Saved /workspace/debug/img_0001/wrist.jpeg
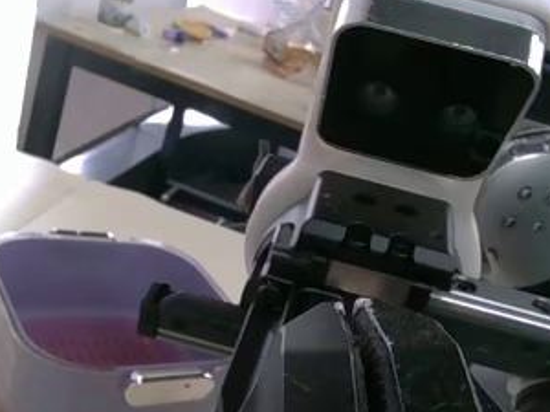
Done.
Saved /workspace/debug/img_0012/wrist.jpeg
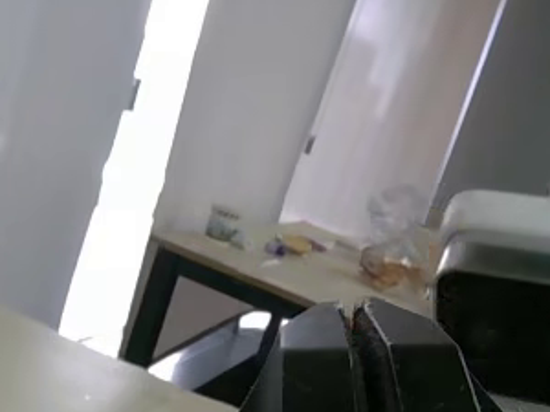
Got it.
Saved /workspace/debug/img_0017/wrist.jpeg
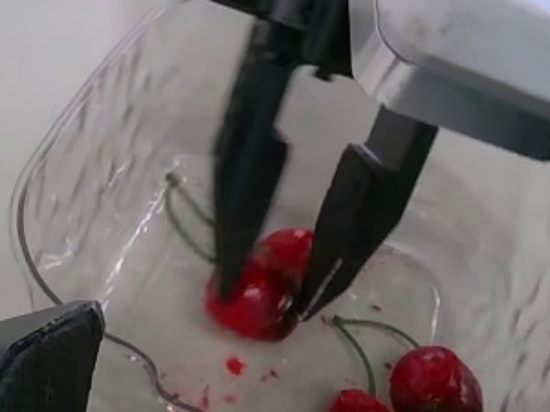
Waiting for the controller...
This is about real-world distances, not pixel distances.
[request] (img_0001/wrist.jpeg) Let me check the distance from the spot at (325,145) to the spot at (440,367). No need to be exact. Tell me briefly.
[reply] 0.10 m
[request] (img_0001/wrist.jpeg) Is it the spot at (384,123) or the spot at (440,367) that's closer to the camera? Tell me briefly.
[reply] Looks like the spot at (440,367).
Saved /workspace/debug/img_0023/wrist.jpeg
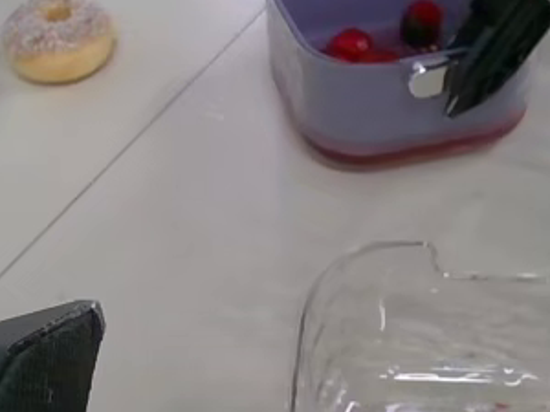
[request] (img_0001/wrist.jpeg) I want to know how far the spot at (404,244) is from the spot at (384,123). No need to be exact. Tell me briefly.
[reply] The distance is about 0.03 m.
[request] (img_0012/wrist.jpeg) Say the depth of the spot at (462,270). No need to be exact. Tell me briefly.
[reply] Somewhere near 0.16 m.
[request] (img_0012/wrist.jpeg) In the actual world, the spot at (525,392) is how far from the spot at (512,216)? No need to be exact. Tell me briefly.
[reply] Best guess: 0.04 m.
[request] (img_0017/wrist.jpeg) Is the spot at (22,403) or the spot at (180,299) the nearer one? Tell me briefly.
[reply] Going with the spot at (22,403).
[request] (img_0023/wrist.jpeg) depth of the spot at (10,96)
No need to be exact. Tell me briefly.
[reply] 0.50 m or so.
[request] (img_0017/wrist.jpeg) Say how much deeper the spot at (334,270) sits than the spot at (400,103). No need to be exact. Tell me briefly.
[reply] 0.10 m behind.
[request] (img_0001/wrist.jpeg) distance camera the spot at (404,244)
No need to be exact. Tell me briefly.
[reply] Approximately 0.16 m.
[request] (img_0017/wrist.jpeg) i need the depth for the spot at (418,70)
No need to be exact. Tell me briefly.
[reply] About 0.11 m.
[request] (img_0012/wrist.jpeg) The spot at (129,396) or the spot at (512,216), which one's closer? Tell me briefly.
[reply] It's the spot at (512,216).
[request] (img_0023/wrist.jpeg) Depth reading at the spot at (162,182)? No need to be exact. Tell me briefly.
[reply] Estimated at 0.43 m.
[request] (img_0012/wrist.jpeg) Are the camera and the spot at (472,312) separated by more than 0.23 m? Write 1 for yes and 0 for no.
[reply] 0
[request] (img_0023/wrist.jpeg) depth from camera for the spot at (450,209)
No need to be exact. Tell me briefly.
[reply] 0.40 m, roughly.
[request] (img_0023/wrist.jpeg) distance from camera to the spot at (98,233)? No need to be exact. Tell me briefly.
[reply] 0.40 m or so.
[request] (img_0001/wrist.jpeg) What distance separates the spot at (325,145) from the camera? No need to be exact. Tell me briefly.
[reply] I'd say 0.17 m.
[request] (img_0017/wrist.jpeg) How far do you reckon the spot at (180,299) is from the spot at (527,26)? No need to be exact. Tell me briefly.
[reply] Close to 0.17 m.
